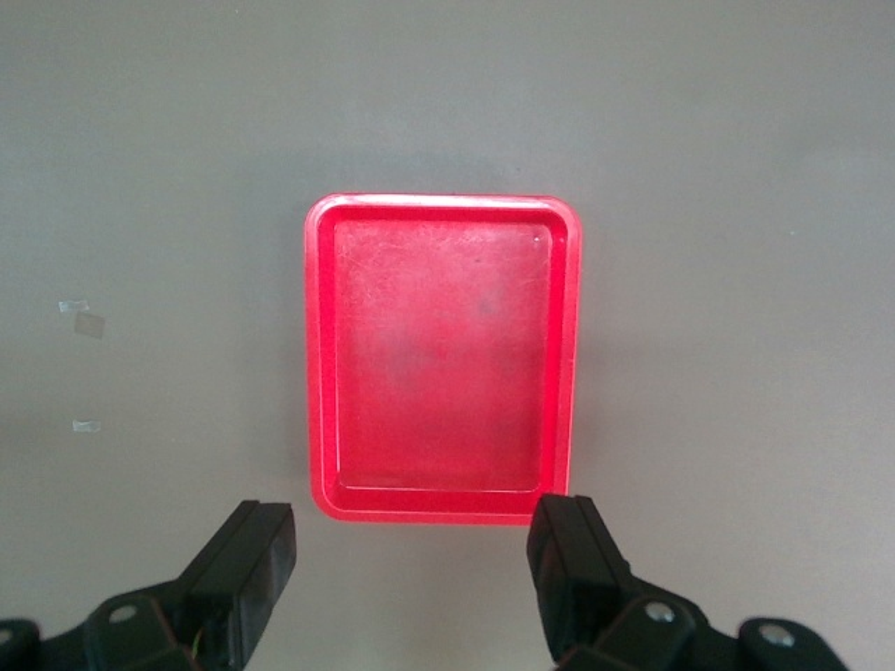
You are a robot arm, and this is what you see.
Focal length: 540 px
Q1. Quick one: is the red tray at (442, 297) under 4.7 in wide?
A1. no

Q2. How far does the red tray at (442, 297) lie from the point of view of this shot? In inches, please. Roughly is fine. Just the number.
A2. 22

